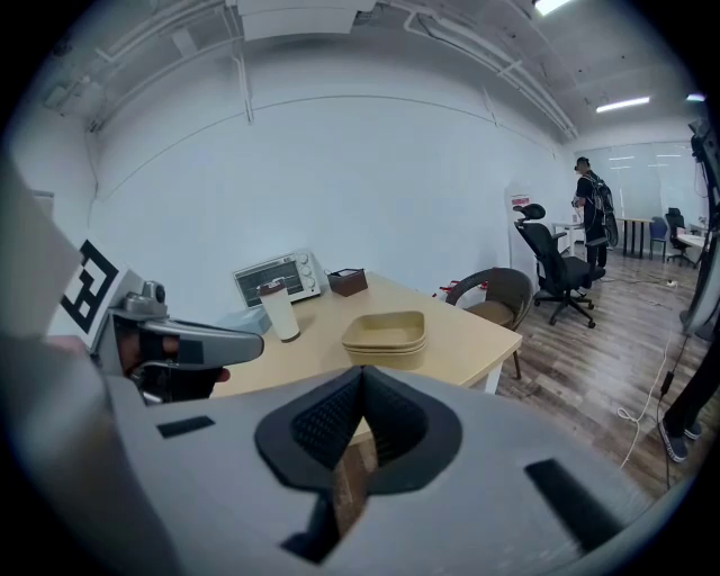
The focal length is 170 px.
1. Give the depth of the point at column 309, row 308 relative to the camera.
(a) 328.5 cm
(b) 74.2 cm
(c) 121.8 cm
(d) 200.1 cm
b
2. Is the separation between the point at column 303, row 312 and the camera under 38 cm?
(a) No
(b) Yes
a
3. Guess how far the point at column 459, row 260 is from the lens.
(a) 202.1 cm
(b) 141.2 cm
b
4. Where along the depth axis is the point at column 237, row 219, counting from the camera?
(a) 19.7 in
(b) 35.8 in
b
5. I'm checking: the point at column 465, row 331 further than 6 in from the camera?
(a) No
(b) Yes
b
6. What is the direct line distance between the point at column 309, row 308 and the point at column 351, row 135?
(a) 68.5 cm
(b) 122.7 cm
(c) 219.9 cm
b
